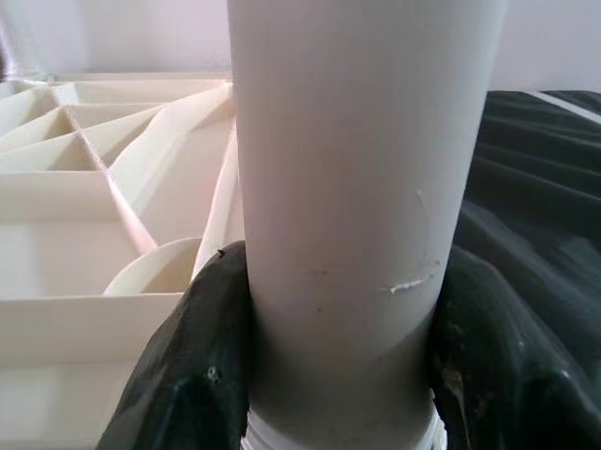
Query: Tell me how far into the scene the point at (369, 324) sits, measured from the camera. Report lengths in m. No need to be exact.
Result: around 0.06 m
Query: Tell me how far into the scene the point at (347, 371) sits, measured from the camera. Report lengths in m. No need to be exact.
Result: around 0.07 m
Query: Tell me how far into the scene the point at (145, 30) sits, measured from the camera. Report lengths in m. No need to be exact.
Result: around 0.48 m
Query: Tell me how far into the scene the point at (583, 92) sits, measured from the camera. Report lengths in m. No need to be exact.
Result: around 0.51 m
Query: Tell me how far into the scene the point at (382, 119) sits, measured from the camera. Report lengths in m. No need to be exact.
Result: around 0.05 m
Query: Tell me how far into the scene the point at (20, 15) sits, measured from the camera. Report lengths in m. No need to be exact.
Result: around 0.47 m
